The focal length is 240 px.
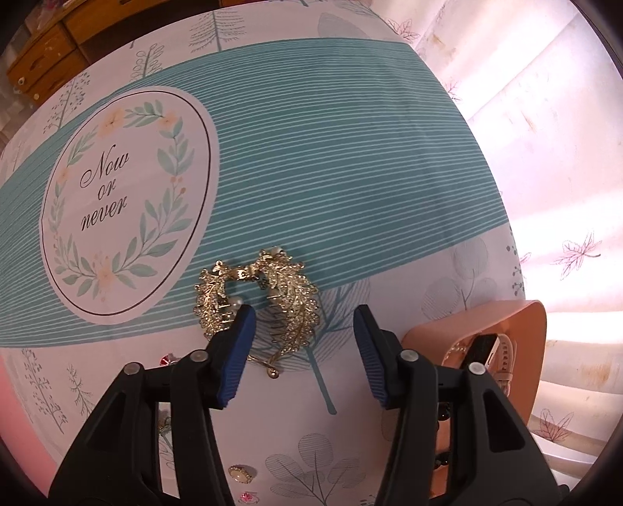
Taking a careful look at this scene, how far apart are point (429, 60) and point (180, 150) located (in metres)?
0.424

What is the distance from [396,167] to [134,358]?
235 millimetres

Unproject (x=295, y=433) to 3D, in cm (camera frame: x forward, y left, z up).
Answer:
(12.7, 0.7, -13.0)

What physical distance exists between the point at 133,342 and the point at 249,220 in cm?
12.0

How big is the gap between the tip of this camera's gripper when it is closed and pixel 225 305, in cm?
4.7

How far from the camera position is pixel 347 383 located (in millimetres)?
136

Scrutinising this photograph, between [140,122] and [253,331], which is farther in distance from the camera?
[140,122]

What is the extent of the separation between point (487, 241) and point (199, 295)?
0.742 ft

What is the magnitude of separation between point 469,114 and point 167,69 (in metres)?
0.397

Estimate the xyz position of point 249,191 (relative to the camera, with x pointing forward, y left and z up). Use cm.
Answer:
(14.8, 3.6, 3.4)

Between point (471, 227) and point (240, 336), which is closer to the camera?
point (240, 336)

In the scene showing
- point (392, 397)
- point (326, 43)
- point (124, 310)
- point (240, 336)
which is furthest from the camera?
point (326, 43)

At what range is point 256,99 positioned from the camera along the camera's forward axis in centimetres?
15.9

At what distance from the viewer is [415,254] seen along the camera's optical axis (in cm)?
15.4

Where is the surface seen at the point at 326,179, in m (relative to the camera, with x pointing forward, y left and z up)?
(0.154, -0.014, 0.043)

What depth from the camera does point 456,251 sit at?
0.518 ft

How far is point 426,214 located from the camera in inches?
6.26

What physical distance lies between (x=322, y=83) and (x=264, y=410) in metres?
0.251

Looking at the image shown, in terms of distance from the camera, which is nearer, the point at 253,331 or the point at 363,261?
the point at 253,331

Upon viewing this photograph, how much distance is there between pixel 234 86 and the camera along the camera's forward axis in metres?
0.159

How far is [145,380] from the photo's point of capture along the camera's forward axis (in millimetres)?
63

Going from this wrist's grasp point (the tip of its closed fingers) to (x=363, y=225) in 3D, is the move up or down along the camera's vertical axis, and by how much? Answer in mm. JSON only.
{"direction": "up", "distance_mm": 47}

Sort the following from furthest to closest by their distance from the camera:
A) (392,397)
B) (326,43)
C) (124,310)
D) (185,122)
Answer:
1. (326,43)
2. (185,122)
3. (124,310)
4. (392,397)

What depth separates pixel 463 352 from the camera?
0.464 ft

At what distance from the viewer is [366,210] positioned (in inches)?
6.06

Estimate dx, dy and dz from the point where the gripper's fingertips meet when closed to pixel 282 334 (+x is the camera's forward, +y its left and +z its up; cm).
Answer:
(0.5, 1.4, -1.9)

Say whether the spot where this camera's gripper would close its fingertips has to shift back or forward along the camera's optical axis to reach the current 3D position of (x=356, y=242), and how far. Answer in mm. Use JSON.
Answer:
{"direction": "forward", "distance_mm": 20}
